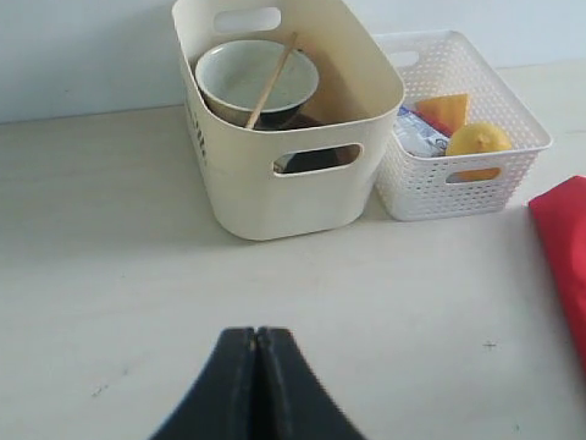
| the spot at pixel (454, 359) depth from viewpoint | 501 mm. |
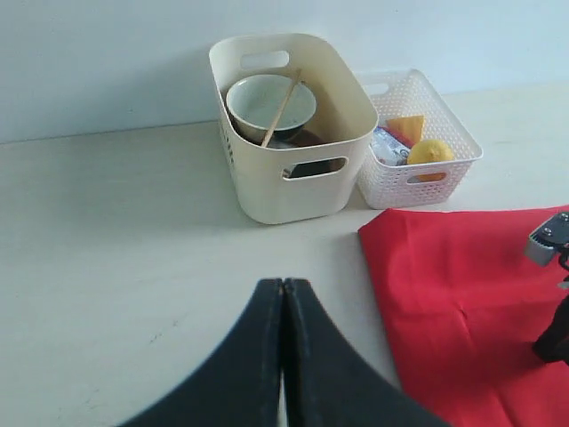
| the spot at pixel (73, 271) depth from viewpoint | 511 mm. |
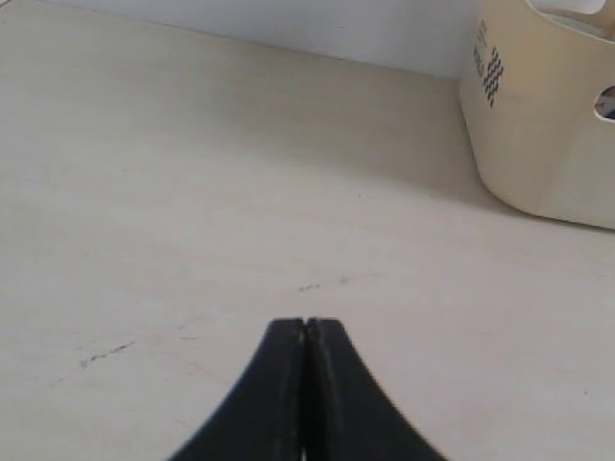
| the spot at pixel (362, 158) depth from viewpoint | 509 mm. |
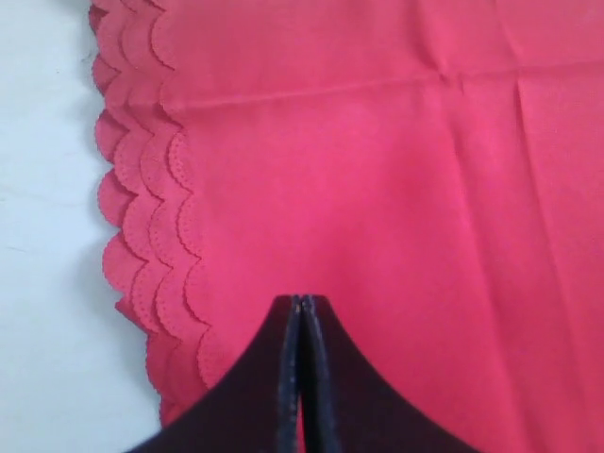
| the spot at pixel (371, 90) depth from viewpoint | 280 mm. |
